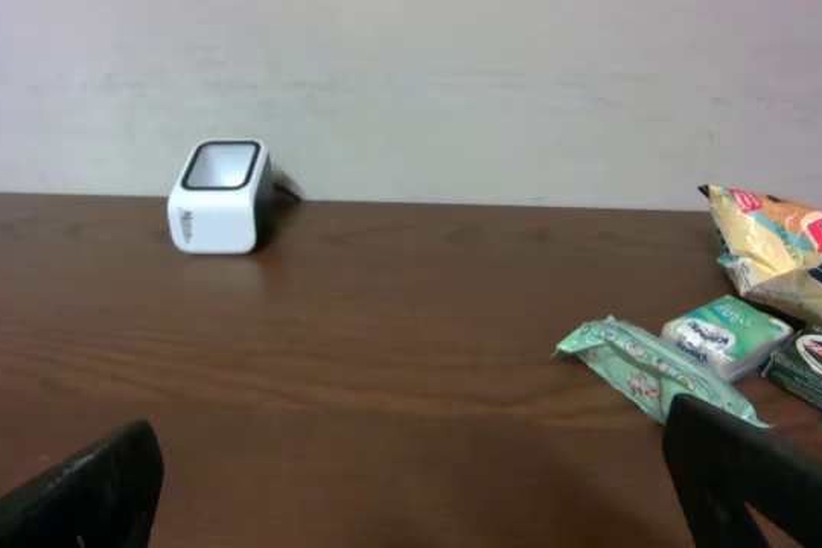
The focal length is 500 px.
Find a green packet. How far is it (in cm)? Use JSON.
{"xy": [641, 364], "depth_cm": 30.3}
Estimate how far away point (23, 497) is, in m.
0.07
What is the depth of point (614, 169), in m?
0.56
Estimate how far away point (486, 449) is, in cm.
29.5
